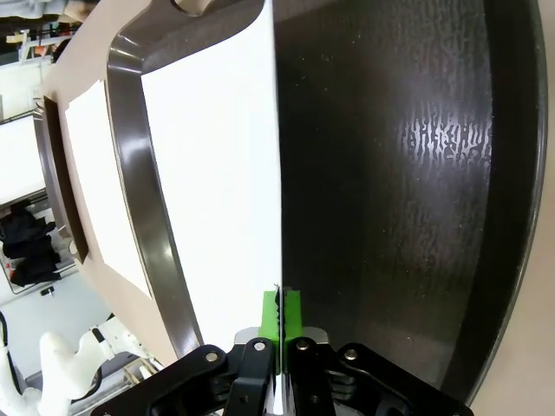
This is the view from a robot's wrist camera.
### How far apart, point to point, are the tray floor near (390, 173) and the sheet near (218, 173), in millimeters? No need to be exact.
115

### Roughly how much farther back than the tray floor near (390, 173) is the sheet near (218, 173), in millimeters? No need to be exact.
75

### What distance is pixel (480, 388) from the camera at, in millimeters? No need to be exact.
126

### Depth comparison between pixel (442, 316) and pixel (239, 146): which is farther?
pixel (239, 146)

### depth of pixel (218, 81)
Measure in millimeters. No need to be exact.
171

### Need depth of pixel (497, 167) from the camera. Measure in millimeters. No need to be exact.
93

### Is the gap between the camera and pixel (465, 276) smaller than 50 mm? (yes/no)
No

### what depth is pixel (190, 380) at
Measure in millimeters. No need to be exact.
89

